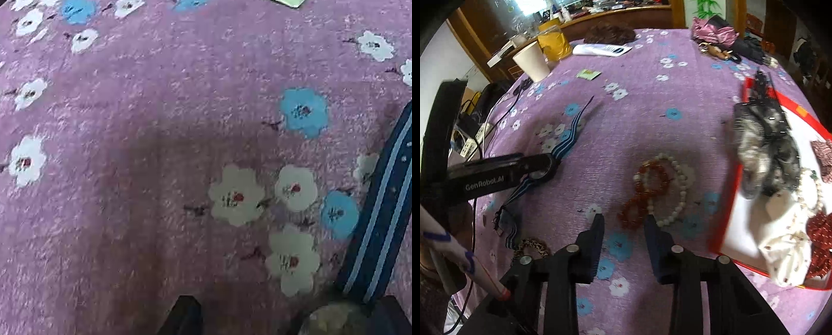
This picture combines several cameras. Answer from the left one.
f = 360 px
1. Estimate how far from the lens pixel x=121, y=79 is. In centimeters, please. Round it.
18 cm
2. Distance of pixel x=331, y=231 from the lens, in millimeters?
135 mm
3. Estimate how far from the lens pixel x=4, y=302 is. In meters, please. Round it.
0.13 m
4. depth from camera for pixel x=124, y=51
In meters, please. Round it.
0.19 m
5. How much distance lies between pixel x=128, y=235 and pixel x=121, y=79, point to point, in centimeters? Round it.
8 cm
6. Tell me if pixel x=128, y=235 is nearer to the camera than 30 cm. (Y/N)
Y
